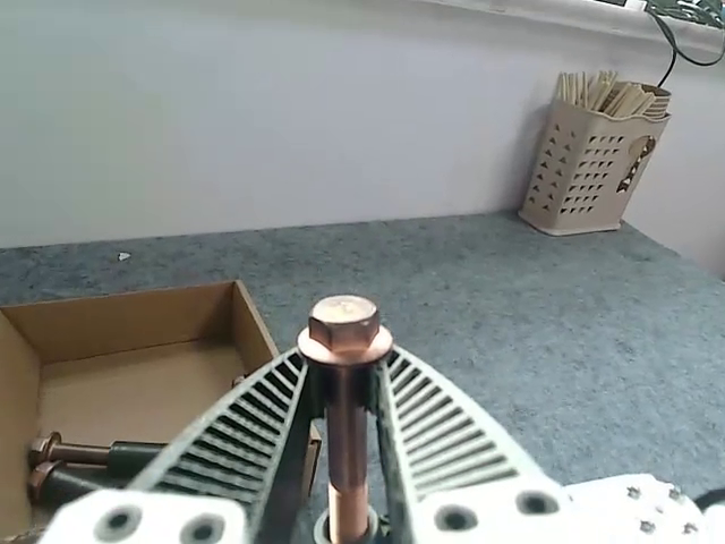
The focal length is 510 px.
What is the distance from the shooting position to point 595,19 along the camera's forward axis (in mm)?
541

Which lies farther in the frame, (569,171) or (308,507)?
(569,171)

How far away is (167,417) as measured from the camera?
12.36 inches

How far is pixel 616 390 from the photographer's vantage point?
1.357 ft

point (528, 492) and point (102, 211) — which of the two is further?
point (102, 211)

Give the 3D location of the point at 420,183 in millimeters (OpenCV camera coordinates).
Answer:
(68, -103, 594)

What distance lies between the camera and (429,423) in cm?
9.6

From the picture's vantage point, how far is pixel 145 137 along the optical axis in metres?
0.433

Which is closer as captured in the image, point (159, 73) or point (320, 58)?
point (159, 73)

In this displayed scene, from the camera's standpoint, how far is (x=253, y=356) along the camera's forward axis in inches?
13.53

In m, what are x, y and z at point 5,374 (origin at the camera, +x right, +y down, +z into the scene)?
(-0.191, 0.055, 0.274)

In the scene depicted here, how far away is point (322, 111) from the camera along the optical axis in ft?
1.609

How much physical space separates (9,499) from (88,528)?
0.212 m

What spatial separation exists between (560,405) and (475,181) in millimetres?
323

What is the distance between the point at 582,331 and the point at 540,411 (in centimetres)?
13.4

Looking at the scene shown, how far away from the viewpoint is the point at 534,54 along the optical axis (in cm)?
56.1

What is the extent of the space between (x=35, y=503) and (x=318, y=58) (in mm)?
390

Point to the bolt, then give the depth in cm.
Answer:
[344, 330], 11.3 cm
